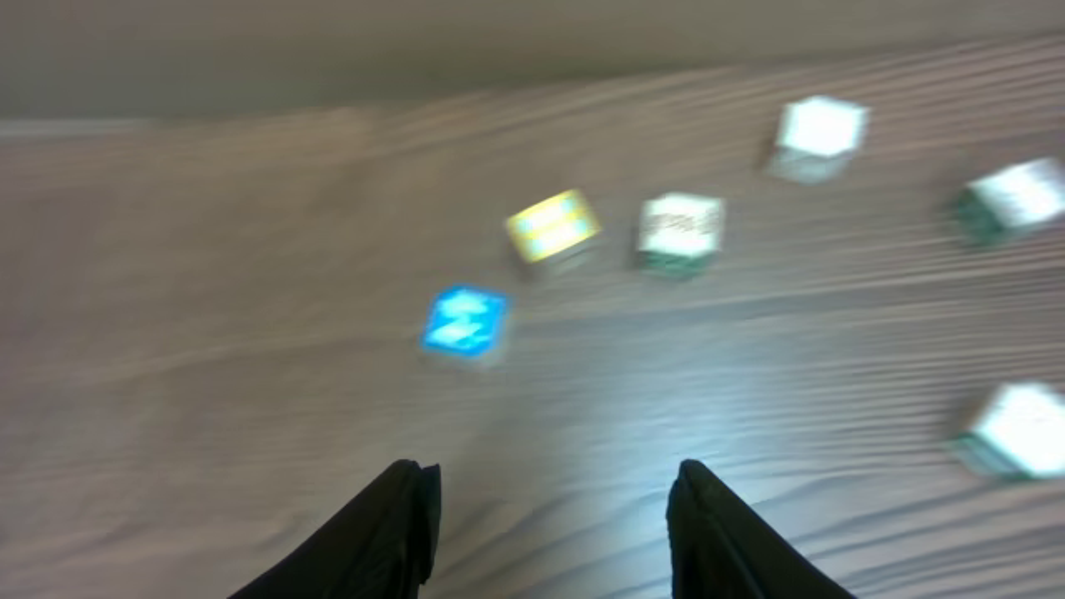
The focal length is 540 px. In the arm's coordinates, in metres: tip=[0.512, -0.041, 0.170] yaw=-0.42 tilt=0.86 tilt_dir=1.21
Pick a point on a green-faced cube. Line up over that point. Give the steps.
Green-faced cube: pixel (683, 218)
Where the gripper would land: (554, 514)
Offset right in the picture ~ 0.067 m
Offset up in the picture ~ 0.139 m
Picture right, in the arm's axes = (cos(yaw), sin(yaw)) = (cos(-0.42), sin(-0.42)) = (0.913, -0.408)
Picture up, in the arm's axes = (-sin(yaw), cos(yaw)) = (0.408, 0.913)
Move = offset right * picture right + offset up * picture up = 0.067 * (0.913, -0.408) + 0.139 * (0.408, 0.913) = (0.118, 0.100) m
Goal = tip + move = (0.512, -0.041) + (0.118, 0.100) = (0.630, 0.059) m
Length of the move = sqrt(0.118**2 + 0.100**2) = 0.155 m
Lined up to begin with (within 0.02 m)? 0.155 >= 0.02, so no
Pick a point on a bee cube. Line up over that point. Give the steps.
Bee cube: pixel (822, 123)
Where the gripper would land: (554, 514)
Offset right in the picture ~ 0.147 m
Offset up in the picture ~ 0.196 m
Picture right, in the arm's axes = (cos(yaw), sin(yaw)) = (cos(-0.42), sin(-0.42)) = (0.913, -0.408)
Picture up, in the arm's axes = (-sin(yaw), cos(yaw)) = (0.408, 0.913)
Move = offset right * picture right + offset up * picture up = 0.147 * (0.913, -0.408) + 0.196 * (0.408, 0.913) = (0.214, 0.119) m
Goal = tip + move = (0.512, -0.041) + (0.214, 0.119) = (0.726, 0.078) m
Length of the move = sqrt(0.214**2 + 0.119**2) = 0.245 m
Lined up to begin with (within 0.02 m)? 0.245 >= 0.02, so no
